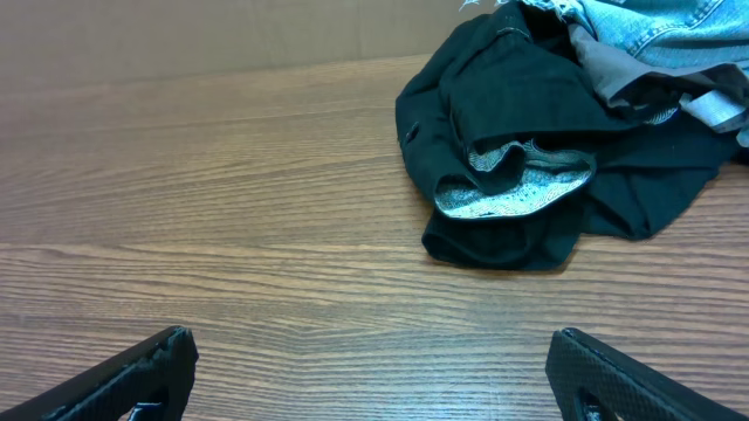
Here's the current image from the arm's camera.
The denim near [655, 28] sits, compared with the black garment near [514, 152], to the right in the photo.
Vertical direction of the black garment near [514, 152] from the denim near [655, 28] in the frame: down
